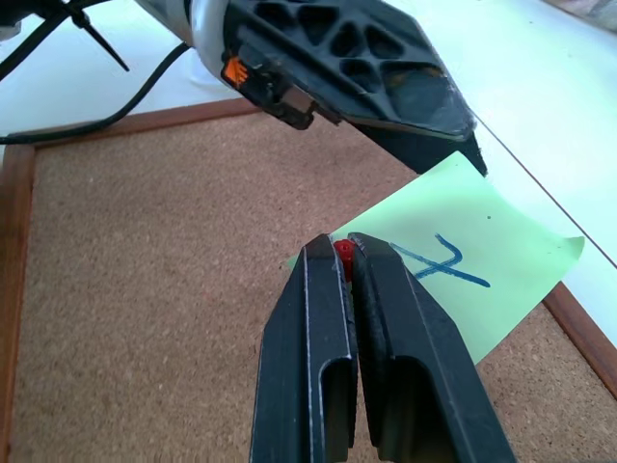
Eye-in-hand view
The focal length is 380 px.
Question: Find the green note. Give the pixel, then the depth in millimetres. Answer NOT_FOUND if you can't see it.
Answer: (x=462, y=274), 105 mm

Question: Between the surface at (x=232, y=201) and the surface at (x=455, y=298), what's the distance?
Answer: About 163 mm.

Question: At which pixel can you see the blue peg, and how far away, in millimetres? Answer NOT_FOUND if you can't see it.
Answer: NOT_FOUND

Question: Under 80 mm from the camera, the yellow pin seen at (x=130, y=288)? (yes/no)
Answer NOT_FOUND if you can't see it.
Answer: NOT_FOUND

